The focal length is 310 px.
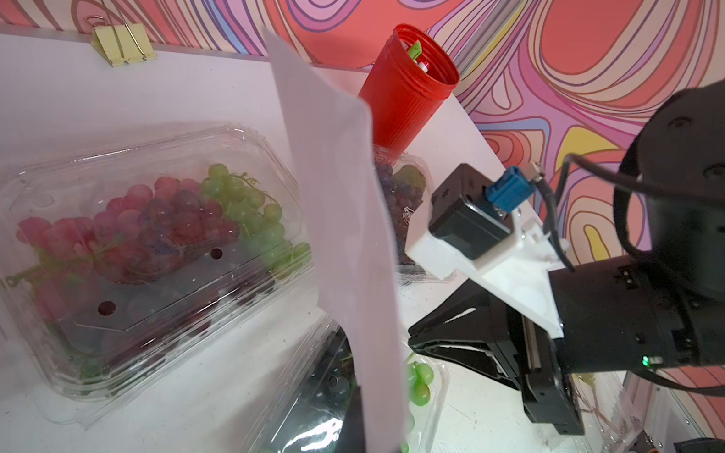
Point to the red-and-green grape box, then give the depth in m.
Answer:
(137,257), 0.221 m

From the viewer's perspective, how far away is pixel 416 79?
0.378 m

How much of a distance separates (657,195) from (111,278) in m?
0.304

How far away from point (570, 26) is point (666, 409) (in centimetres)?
73.9

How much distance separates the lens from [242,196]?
0.304m

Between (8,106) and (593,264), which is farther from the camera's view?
(8,106)

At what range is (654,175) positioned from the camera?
0.122m

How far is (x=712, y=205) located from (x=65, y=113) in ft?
1.504

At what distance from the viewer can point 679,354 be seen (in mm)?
151

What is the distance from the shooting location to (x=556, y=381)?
157mm

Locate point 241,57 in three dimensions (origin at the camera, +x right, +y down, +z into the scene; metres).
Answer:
(-0.181, -0.239, 0.467)

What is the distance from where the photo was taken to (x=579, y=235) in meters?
0.698

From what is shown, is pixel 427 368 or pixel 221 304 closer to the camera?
pixel 221 304

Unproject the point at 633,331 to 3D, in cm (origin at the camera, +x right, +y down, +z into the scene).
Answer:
(14.1, 5.1, 15.7)

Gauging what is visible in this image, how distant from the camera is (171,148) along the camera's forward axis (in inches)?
13.02

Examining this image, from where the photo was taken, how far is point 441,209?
0.154m

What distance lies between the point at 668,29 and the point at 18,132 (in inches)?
36.02

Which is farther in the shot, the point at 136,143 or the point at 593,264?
the point at 136,143
